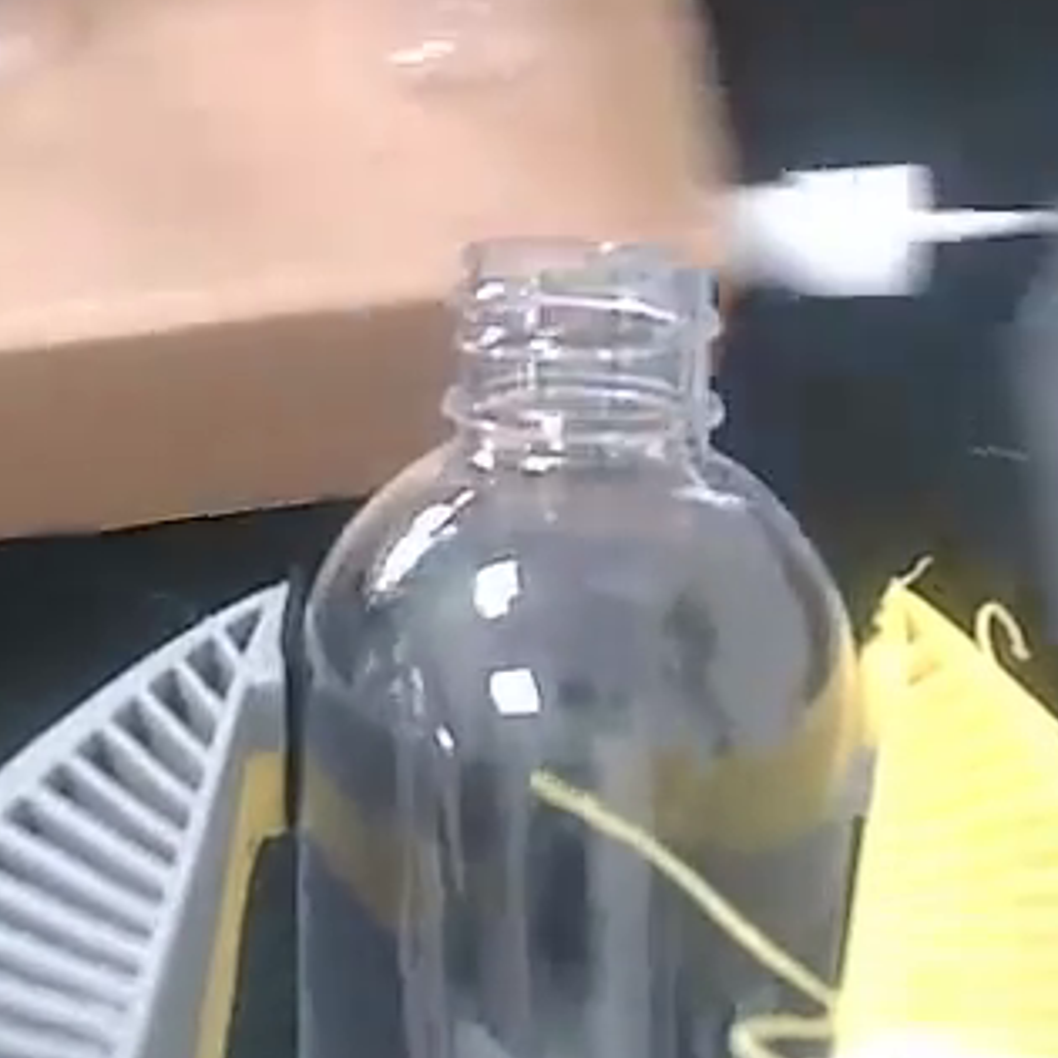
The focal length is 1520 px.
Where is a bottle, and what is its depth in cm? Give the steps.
Pixel: (579, 599)
Edges: (303, 738), (861, 738)
Size in pixels = 861 - 303 = 558 px
Actual size ≈ 4.0 cm
Depth = focal length * actual size / size in pixels = 1520 * 4.0 / 558 = 10.9 cm
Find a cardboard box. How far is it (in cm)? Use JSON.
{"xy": [169, 371], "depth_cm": 21.5}
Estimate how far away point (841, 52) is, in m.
0.333
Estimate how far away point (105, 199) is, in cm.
31.1
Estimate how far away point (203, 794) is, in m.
0.103
